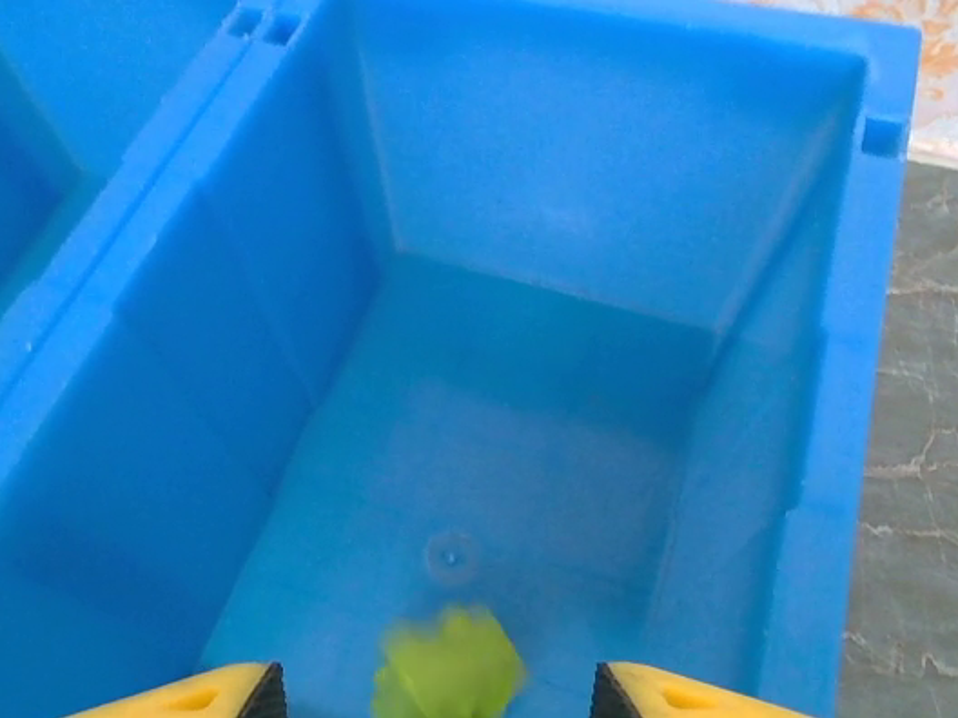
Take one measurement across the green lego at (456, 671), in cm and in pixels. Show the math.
True size ≈ 4.1 cm
Edges: (372, 712), (511, 646)
Apparent size = √((511 - 372)² + (712 - 646)²) = 154 px
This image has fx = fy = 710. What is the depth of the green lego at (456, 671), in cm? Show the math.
Depth = focal length · true size / apparent size = 710 · 4.1 / 154 = 18.9 cm
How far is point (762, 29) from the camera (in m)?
0.164
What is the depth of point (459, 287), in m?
0.271
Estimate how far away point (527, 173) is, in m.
0.222
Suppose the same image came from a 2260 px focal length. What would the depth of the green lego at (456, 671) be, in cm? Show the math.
Depth = focal length · true size / apparent size = 2260 · 4.1 / 154 = 60.2 cm
